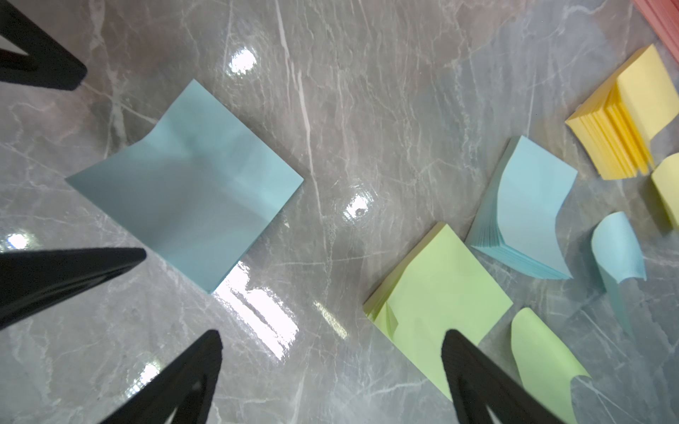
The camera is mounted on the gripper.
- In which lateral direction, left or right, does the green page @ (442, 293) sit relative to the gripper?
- That's right.
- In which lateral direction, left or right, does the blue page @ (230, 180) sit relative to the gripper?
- That's left.
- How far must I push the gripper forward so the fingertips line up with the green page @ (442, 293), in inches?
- Looks like 2.2 inches.
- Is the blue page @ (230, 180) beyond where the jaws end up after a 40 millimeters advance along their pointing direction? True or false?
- True.
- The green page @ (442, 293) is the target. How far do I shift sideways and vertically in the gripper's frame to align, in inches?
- It's 2.8 inches to the right and 1.2 inches down in the gripper's frame.
